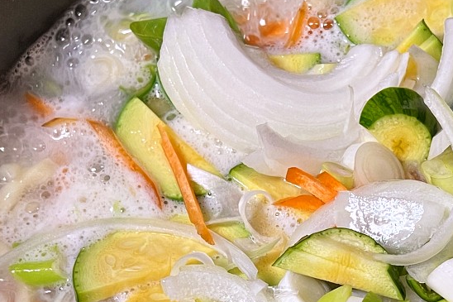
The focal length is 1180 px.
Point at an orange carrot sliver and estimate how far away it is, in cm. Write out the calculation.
Position in the image: (183, 184)
Opposite edges: (159, 122), (210, 244)
Span in pixels = sqrt((210 - 159)^2 + (244 - 122)^2) = 132 px
True span: about 3.9 cm
Depth = focal length * true span / span in pixels = 1180 * 3.9 / 132 = 34.9 cm
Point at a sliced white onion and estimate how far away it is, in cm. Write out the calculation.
Position in the image: (262, 84)
Opposite edges: (158, 70), (398, 84)
Span in pixels = sqrt((398 - 158)^2 + (84 - 70)^2) = 240 px
True span: about 7.4 cm
Depth = focal length * true span / span in pixels = 1180 * 7.4 / 240 = 36.4 cm
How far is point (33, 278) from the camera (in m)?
0.34
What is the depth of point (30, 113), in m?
0.38
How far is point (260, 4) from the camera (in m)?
0.40
